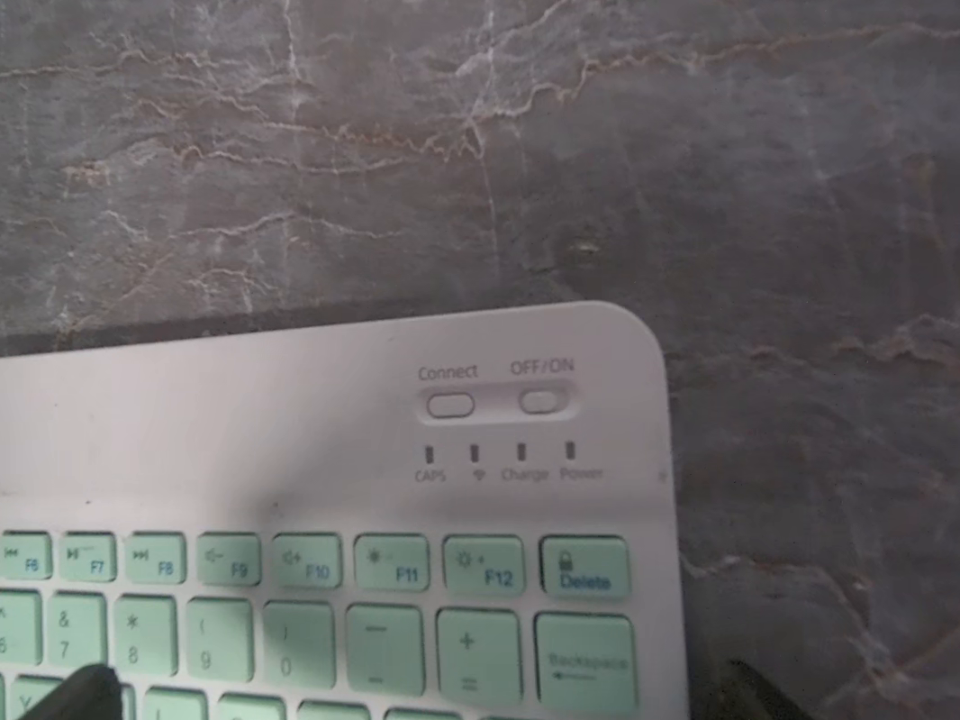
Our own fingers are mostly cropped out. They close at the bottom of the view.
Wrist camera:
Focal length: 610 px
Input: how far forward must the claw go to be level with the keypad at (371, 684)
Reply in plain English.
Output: 1.2 centimeters ahead.
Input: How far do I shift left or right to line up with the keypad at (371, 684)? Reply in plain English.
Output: My estimate is 0.8 centimeters left.
